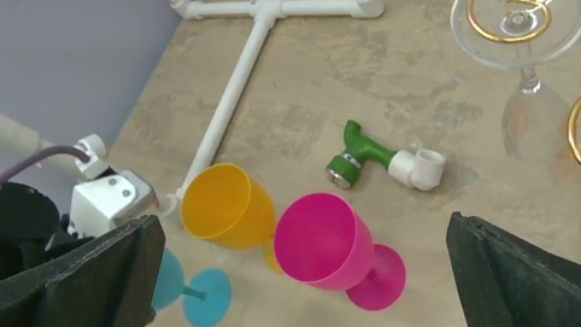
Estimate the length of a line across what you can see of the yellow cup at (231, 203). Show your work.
Real span ≈ 7.8 cm
Opposite edges: (218, 243), (243, 170)
Span in the image = √((243 - 218)² + (243 - 170)²) = 77 px
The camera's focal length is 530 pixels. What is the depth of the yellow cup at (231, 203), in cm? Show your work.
Depth = focal length × real span / span in the image = 530 × 7.8 / 77 = 53.7 cm
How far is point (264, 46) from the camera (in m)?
0.865
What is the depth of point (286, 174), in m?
0.722
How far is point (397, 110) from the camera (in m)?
0.694
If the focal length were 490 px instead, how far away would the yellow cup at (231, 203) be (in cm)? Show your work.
Depth = focal length × real span / span in the image = 490 × 7.8 / 77 = 49.6 cm
